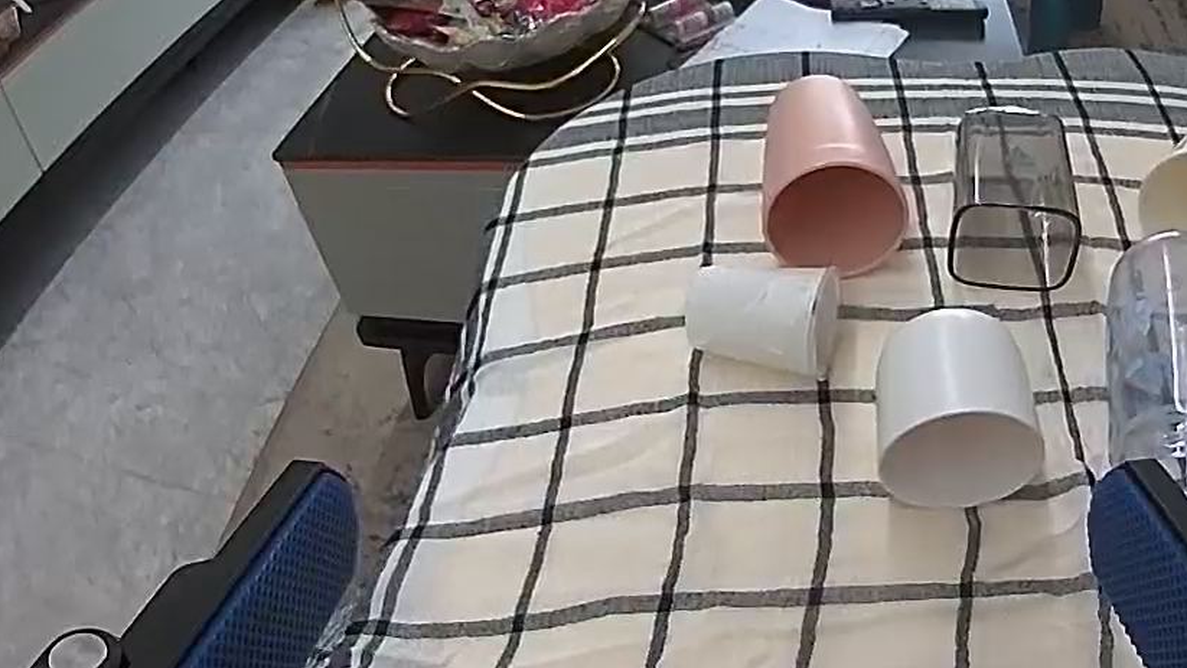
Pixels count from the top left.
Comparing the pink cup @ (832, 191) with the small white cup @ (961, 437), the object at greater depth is the pink cup.
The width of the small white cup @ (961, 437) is 0.06 m.
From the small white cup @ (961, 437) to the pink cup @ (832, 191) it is 0.17 m.
